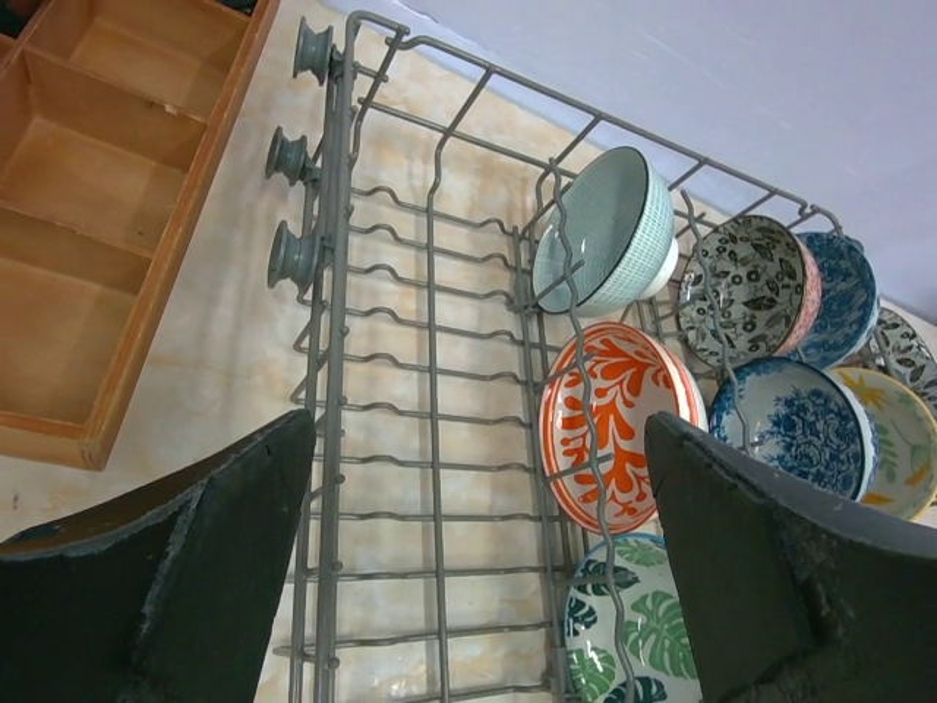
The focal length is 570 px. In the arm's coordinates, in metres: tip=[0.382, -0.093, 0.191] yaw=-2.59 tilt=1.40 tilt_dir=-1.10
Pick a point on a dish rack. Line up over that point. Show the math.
Dish rack: pixel (311, 259)
Going straight down, the gripper lands at: (323, 540)
Error right in the image: about -0.040 m
Error up in the image: about 0.095 m
Image right, in the arm's axes = (cos(yaw), sin(yaw)) = (cos(-2.59), sin(-2.59)) = (-0.852, -0.524)
Image up, in the arm's axes = (-sin(yaw), cos(yaw)) = (0.524, -0.852)
Move = error right * image right + error up * image up = -0.040 * (-0.852, -0.524) + 0.095 * (0.524, -0.852) = (0.084, -0.060) m
Target = tip + move = (0.382, -0.093) + (0.084, -0.060) = (0.466, -0.153) m
Length of the move = sqrt(0.084^2 + (-0.060)^2) = 0.103 m
Lined up before moving (within 0.02 m)? 0.103 >= 0.02, so no
